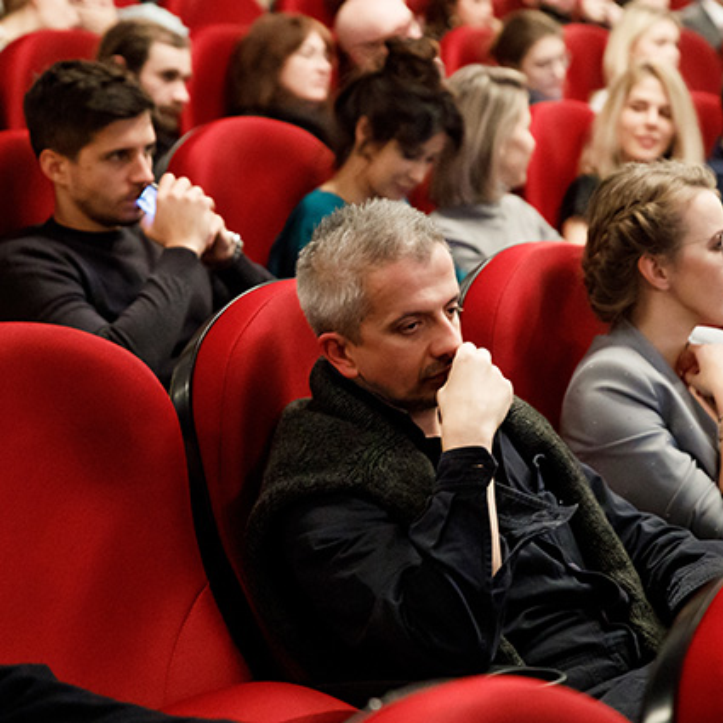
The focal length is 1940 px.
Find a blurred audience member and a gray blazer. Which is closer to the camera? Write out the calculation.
Blurred audience member: pixel (378, 142), depth ≈ 317.2 cm
Gray blazer: pixel (679, 441), depth ≈ 251.3 cm
Compare the depths: 251.3 < 317.2
Answer: gray blazer
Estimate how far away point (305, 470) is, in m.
2.049
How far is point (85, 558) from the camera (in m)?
2.025
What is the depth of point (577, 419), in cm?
248.4
